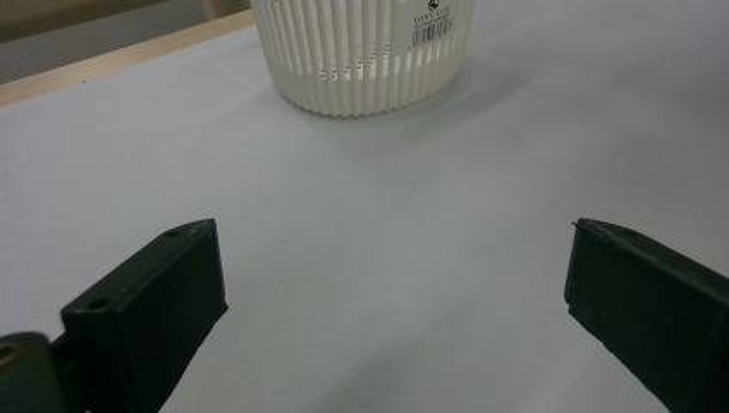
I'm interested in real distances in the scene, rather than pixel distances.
how far point column 571, row 222 from point column 332, row 264
Roughly 12.8 centimeters in a straight line.
Estimate the true distance between point column 504, row 215 and point column 138, row 135.
24.5 centimeters
Compute the depth of point column 650, row 362 in camera coordinates.
It's about 7.2 centimeters away.
Point column 571, row 222 or point column 162, row 76, which one's closer?
I'd say point column 571, row 222.
Check which of point column 138, row 135 and point column 286, row 381 is farther from the camera.
Farther: point column 138, row 135
need distance point column 286, row 381 to point column 162, row 76
They're about 27.7 centimeters apart.
Camera distance of point column 504, row 215?
It's roughly 20.1 centimeters from the lens.
How far back from the lens is point column 332, row 264?
Somewhere near 18.2 centimeters.
